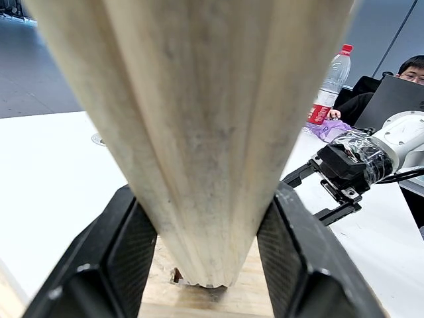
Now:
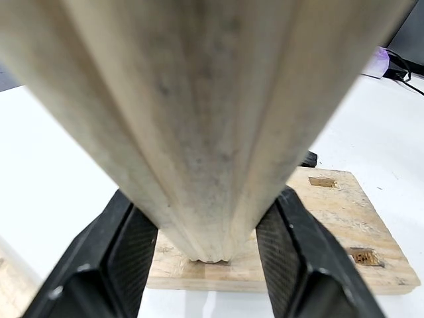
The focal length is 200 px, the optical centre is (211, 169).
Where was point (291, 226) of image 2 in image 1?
on the gripper
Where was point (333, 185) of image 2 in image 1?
hidden
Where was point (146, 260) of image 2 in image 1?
on the gripper
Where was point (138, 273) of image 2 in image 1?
on the gripper
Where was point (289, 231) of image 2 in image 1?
on the gripper
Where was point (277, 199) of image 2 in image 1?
on the gripper
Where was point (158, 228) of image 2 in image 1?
on the gripper
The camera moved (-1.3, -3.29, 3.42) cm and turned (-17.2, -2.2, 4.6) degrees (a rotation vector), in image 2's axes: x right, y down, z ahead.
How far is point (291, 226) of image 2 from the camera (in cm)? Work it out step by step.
Same point in image 1: it moves with the camera, so can't triangulate
Estimated depth ≈ 5.9 cm
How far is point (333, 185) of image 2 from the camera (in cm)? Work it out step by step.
Same point in image 1: hidden, so can't triangulate
Estimated depth ≈ 16.4 cm
